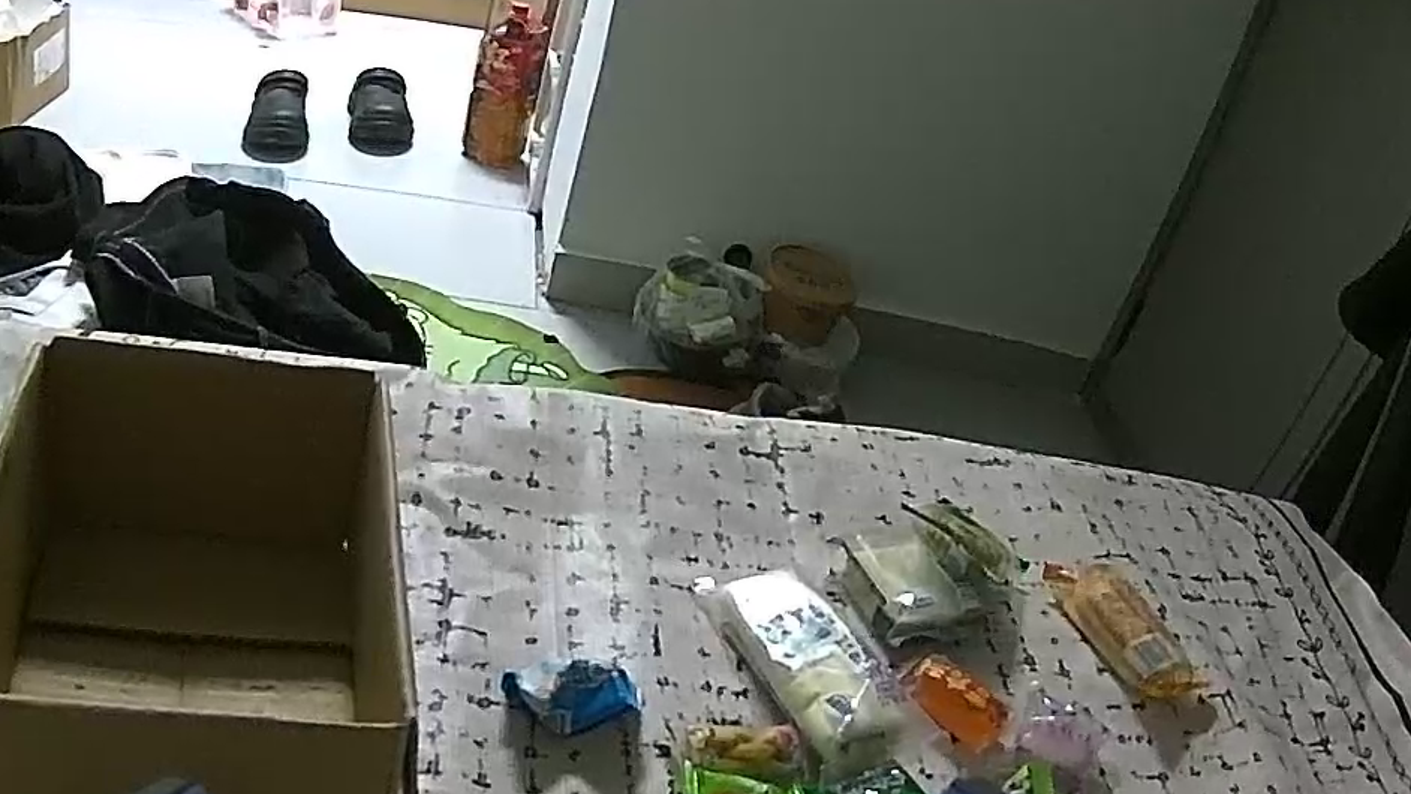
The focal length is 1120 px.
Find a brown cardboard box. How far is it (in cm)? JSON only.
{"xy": [176, 589], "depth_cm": 47.2}
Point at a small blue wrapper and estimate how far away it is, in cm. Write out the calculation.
Position in the image: (574, 698)
Opposite edges: (505, 698), (638, 698)
Size in pixels = 638 - 505 = 133 px
Real size: about 5.5 cm
Distance = focal length * real size / size in pixels = 1120 * 5.5 / 133 = 46.3 cm
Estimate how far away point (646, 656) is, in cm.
51.1
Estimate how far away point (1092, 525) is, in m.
0.640
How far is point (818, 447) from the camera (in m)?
0.653
